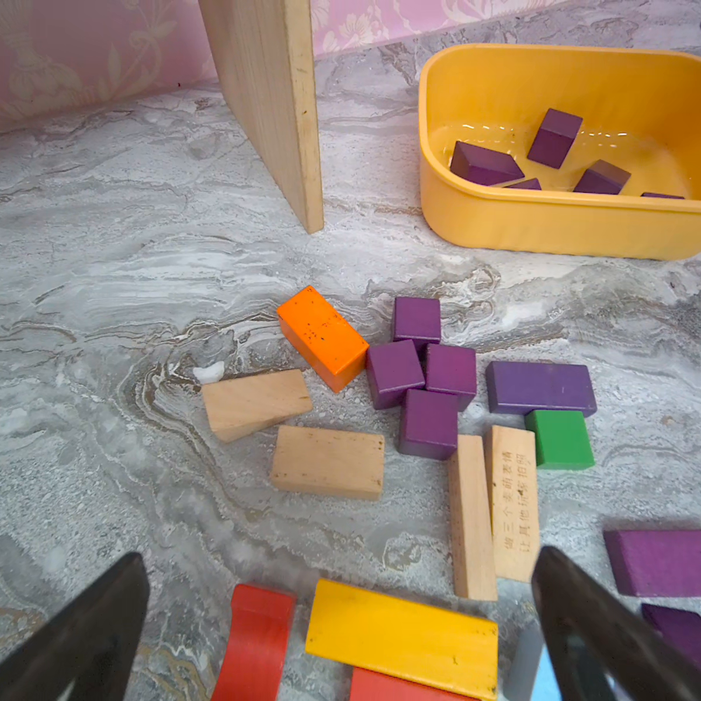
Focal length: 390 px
Prompt: Determine if the green block at (558,429) sits right or left of the red block at (250,673) in the picture.
Response: right

Prompt: Toward which side of the image, left or right, must the yellow bin at (656,106) move to be horizontally centred?
Response: left

Prompt: Could you check if the yellow block at (422,644) is to the left or right of the yellow bin at (656,106) in this image?
Response: left

Prompt: Based on the photo, is the green block at (558,429) narrow enough to grip with fingers that open to 1.3 centimeters?
Response: no

Prompt: the spot where the red block at (250,673) is: what camera-relative move (left/right, up/down, forward/back) gets the orange block at (332,346) there? (in centimeters)
Response: 3.7 centimeters left / 14.3 centimeters down / 5.9 centimeters back

Prompt: Is the yellow block at (422,644) supposed to come closer to the camera or go farther from the camera to get to the yellow bin at (656,106)?
Response: farther

